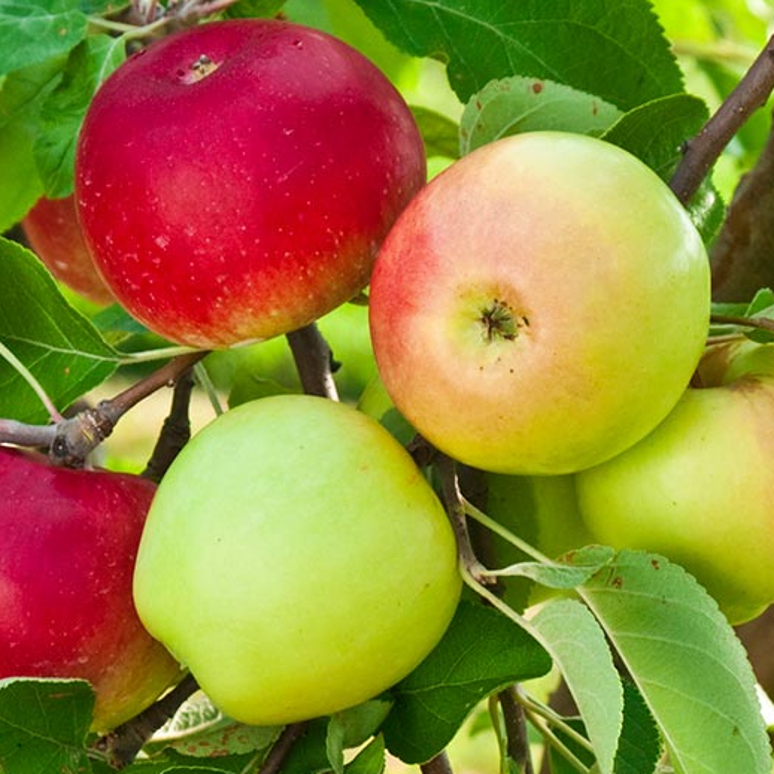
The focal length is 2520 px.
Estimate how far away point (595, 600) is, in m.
0.560
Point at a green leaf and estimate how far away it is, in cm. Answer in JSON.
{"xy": [689, 689], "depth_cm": 54.7}
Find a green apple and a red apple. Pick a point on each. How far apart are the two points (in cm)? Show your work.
Green apple: pixel (539, 304), depth ≈ 53.5 cm
Red apple: pixel (242, 179), depth ≈ 56.1 cm
Offset across the image ≈ 7.2 cm
Depth offset = 56.1 - 53.5 = 2.6 cm
Straight-line distance = √(offset across the image² + depth offset²) = √(7.2² + 2.6²) = 7.7 cm
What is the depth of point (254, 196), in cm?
56.1
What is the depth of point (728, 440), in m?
0.562
